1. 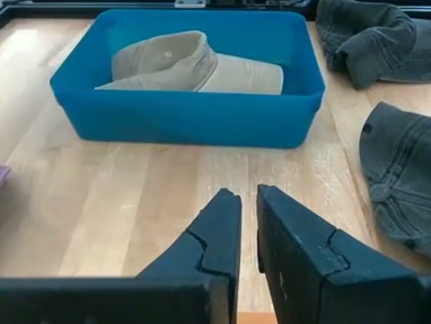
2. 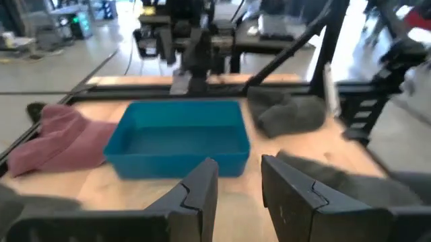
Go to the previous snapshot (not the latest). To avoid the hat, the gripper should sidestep left.
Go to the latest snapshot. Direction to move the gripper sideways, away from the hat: right.
